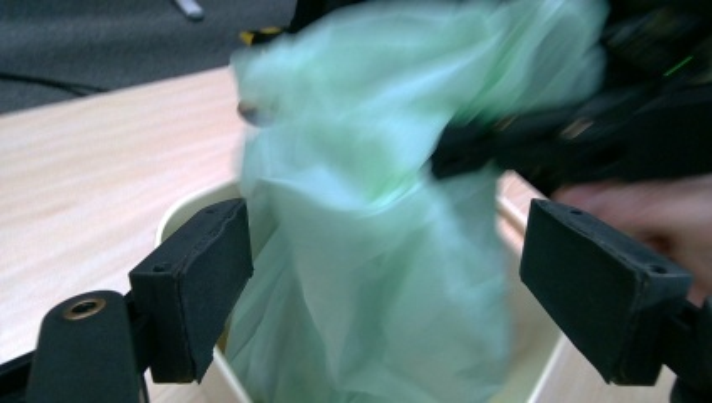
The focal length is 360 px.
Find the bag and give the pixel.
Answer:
[378,252]

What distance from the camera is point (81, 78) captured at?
1179mm

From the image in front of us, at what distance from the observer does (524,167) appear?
0.410 ft

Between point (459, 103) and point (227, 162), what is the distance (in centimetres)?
27.7

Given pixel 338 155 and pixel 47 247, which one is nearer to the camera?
pixel 338 155

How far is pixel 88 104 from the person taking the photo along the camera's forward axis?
1.144 feet

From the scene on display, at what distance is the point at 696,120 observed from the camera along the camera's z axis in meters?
0.107

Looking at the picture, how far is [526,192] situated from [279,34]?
1553 mm

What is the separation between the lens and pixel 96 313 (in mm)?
60

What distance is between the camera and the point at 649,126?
0.359 ft

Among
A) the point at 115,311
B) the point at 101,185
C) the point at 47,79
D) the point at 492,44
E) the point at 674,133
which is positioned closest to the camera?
the point at 115,311

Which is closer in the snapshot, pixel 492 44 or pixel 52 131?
pixel 492 44

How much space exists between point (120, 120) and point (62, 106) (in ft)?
0.159

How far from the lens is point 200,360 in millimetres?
72

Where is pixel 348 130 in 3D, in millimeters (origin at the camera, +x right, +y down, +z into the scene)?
(-2, -24, 126)

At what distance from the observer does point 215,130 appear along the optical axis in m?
0.381

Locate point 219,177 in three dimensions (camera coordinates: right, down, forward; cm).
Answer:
(-12.8, -2.2, 34.5)

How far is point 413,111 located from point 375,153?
2.6 cm
